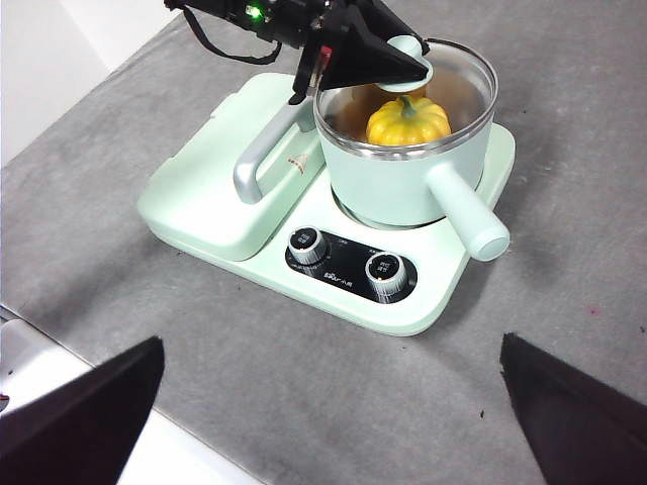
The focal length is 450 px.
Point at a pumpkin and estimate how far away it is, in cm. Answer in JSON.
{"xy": [406, 120], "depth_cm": 42.3}
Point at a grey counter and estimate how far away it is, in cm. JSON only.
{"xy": [566, 152], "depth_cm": 50.2}
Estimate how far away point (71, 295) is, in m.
0.57
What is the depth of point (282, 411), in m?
0.41
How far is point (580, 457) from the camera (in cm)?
8.9
